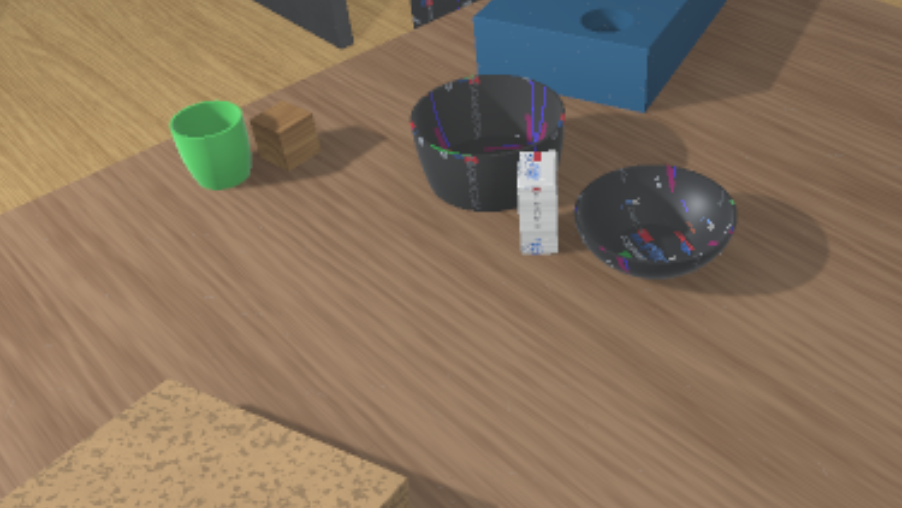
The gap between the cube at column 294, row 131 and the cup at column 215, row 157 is 0.6 centimetres.
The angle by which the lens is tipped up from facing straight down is 51°.
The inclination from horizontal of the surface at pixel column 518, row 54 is 90°.
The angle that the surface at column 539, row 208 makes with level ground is 90°.
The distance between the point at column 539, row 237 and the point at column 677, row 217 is 8.9 centimetres.
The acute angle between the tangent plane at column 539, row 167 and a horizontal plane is 0°.
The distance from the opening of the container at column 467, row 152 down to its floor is 4.4 centimetres.
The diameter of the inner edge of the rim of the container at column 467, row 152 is 9.6 centimetres.
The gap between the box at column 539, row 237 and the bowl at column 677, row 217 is 1.0 centimetres.
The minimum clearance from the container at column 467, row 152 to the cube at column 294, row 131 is 7.9 centimetres.
